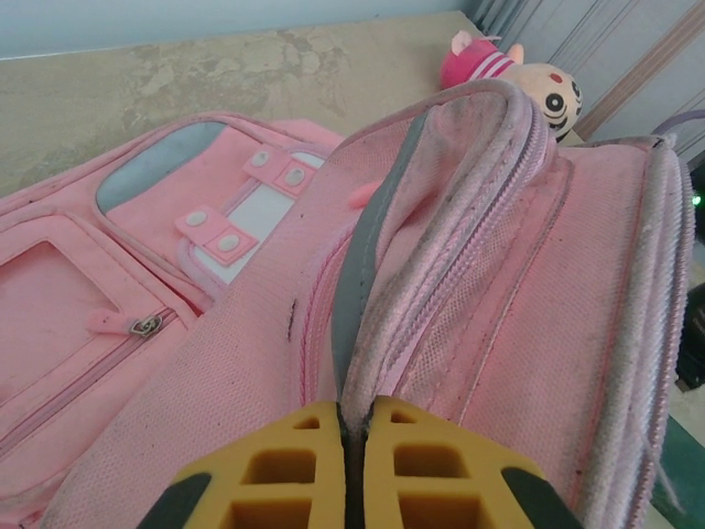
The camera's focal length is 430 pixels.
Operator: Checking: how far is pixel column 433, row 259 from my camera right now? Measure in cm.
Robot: 9.9 cm
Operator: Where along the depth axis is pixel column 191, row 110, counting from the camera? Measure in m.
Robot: 0.426 m
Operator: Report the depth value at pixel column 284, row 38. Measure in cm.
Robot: 52.9 cm
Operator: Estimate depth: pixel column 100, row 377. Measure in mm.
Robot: 225 mm
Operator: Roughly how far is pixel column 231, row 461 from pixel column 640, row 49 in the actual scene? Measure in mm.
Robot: 755 mm
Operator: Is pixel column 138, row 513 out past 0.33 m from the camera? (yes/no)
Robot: no
